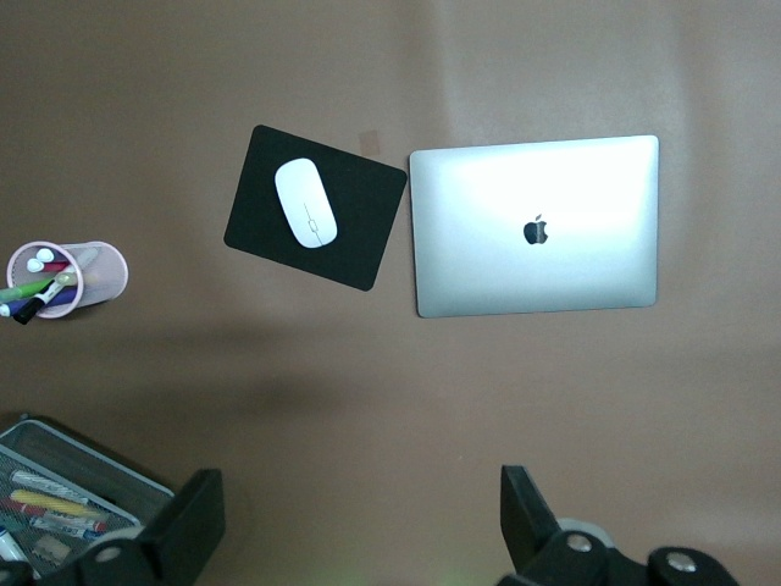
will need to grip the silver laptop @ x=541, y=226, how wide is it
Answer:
20.7 cm
